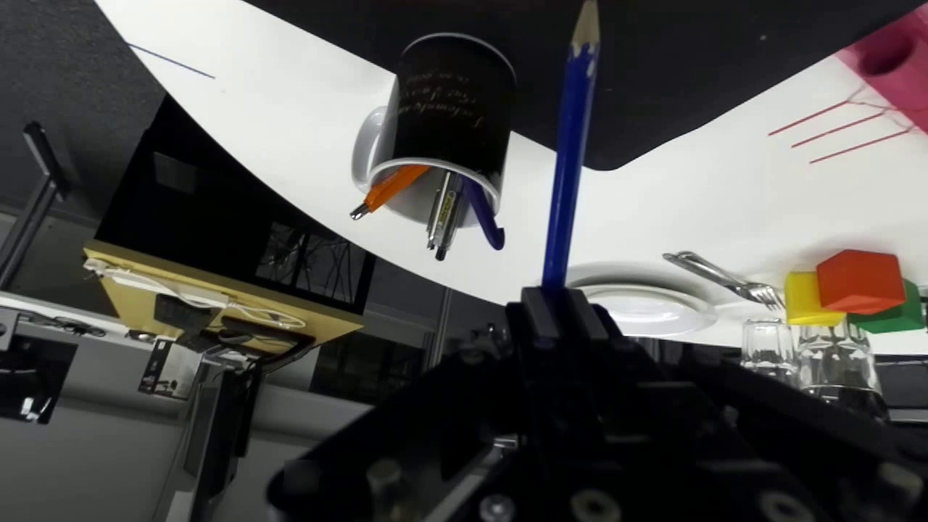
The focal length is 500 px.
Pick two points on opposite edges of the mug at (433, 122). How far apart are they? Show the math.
Actual span: about 12.8 cm
Endpoints: (420, 222), (446, 33)
Span in the image = sqrt((446 - 420)^2 + (222 - 33)^2) = 191 px
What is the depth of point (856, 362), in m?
0.563
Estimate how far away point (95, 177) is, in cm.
254.4
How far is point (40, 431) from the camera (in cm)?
304.6
